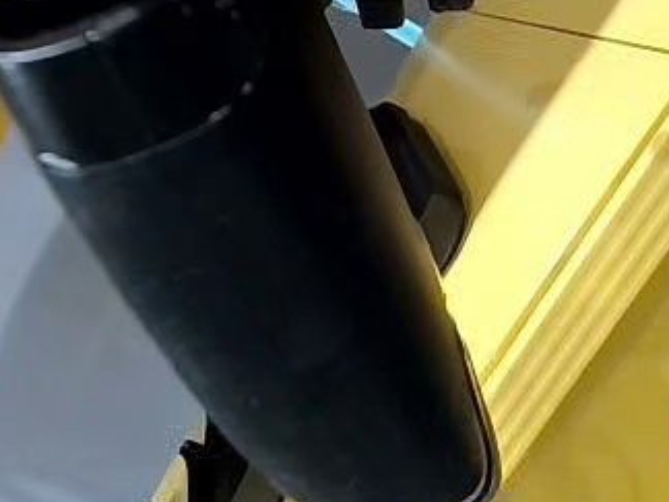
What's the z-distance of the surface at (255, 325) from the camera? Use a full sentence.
Along the camera's viewing axis, the surface at (255, 325) is 3.2 in out.
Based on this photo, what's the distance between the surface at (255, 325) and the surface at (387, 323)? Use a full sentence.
The surface at (255, 325) and the surface at (387, 323) sit about 0.7 in from each other.
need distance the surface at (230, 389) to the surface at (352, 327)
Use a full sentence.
Going straight from the surface at (230, 389) to the surface at (352, 327) covers 0.7 in.
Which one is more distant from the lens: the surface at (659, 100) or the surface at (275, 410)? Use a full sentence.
Of the surface at (659, 100) and the surface at (275, 410), the one with the larger depth is the surface at (659, 100).
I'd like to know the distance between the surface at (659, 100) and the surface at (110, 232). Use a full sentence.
Measured point to point, the surface at (659, 100) and the surface at (110, 232) are 13.1 in apart.
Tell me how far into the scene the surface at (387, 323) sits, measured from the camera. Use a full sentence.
The surface at (387, 323) lies at roughly 3.4 in from the camera.
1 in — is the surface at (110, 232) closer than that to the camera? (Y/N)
N
